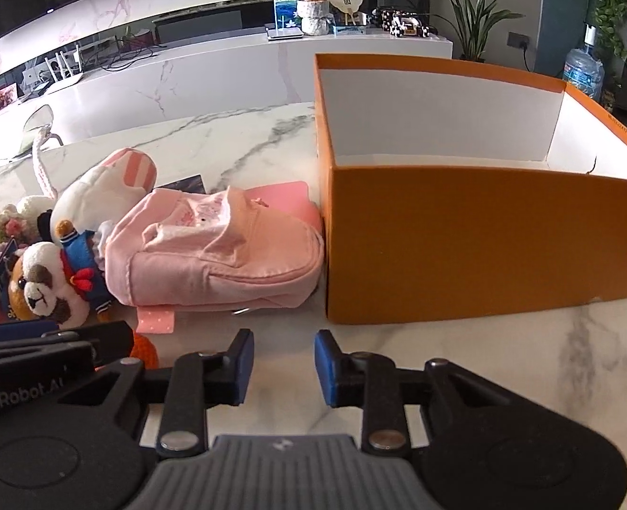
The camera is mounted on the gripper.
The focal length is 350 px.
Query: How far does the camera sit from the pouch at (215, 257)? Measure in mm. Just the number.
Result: 171
